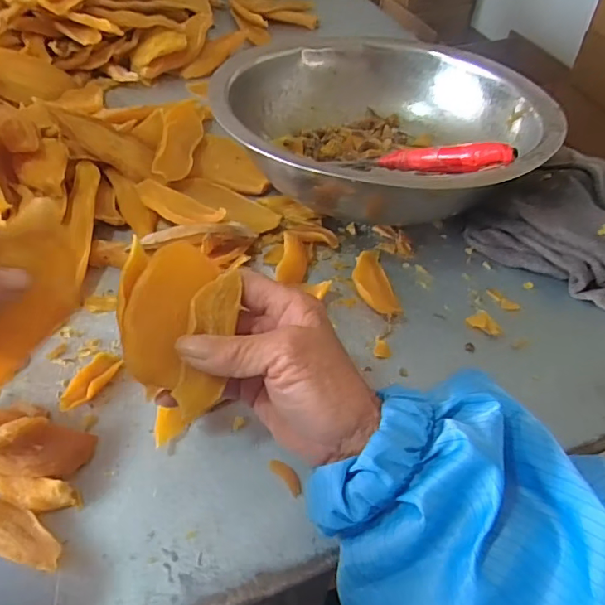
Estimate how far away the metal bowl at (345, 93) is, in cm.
47.5
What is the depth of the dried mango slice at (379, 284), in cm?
40.1
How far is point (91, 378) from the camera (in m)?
0.336
